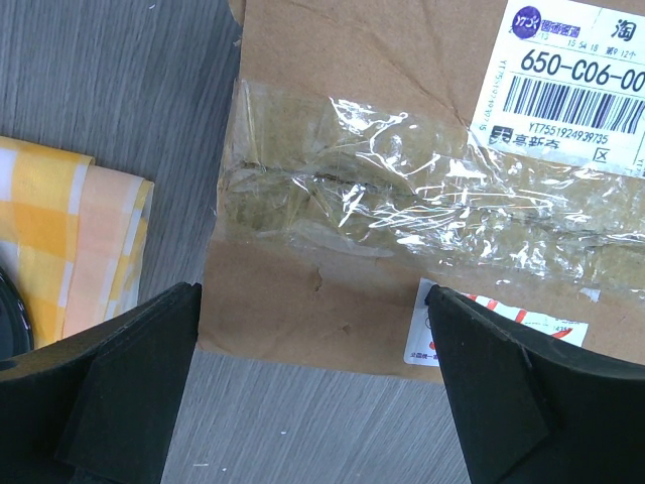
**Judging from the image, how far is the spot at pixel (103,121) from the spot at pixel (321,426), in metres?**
0.239m.

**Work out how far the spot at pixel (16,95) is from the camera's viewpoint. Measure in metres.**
0.193m.

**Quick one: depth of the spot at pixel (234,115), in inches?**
4.7in.

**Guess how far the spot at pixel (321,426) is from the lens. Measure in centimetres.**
28.5cm.

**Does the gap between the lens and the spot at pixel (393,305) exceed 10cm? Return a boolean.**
True

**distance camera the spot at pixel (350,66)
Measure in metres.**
0.113m.

